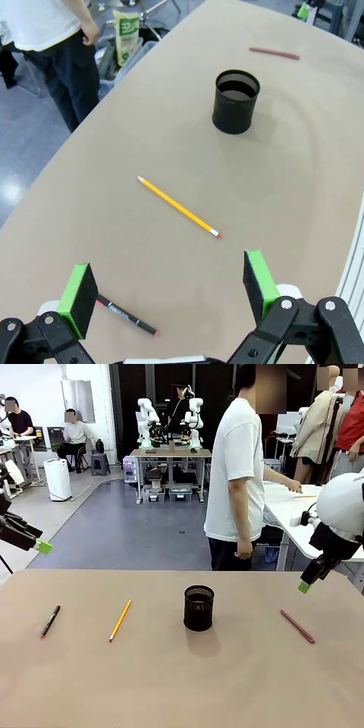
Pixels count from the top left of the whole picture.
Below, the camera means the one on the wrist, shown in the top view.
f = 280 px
What's the distance to the pencil seen at column 178, row 207 from the camera position in centimetres? Format: JSON
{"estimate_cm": 47.3}

Judging by depth only, is the spot at column 4, row 262 nearer to the viewer than the spot at column 119, row 27? Format: JSON
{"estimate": true}

the depth at the holder seen at column 236, row 101 in centimetres? Format: JSON
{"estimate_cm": 46.1}

Using depth, how far is the pencil seen at column 178, row 207 from the black pen seen at column 127, row 317 in centimetres? Format: JSON
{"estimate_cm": 20.3}

